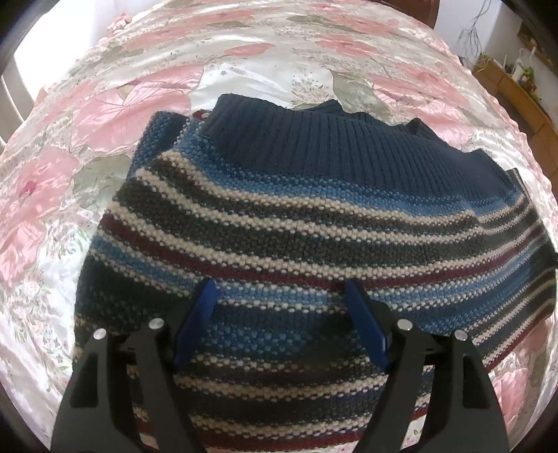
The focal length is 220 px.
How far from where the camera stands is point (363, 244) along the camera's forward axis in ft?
0.415

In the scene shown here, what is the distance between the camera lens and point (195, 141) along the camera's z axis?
0.392ft

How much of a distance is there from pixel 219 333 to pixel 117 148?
0.650ft

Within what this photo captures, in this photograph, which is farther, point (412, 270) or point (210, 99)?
point (210, 99)

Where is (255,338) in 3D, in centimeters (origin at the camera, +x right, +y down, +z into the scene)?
(-1.3, 5.7, 9.9)

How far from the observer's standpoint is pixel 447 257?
12.4 centimetres

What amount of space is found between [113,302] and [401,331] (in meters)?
0.138

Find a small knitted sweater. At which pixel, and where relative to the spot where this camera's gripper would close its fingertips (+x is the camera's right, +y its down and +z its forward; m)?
(296, 223), offset (0.010, -0.038, -0.003)

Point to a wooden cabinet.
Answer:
[515,91]

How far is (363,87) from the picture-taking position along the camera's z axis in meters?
0.238

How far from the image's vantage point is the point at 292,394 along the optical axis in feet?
0.292

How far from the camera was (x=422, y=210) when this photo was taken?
14.2 centimetres

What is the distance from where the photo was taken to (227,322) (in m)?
0.101

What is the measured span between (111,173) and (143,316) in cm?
13.7

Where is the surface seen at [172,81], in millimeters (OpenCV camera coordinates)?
(-137, -187, 197)

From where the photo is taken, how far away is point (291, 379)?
0.303ft

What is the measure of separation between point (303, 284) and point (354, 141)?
125 millimetres

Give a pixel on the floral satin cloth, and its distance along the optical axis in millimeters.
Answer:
[139, 97], 181 millimeters

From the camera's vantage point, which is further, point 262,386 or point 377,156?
point 377,156

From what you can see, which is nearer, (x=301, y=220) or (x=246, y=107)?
(x=301, y=220)
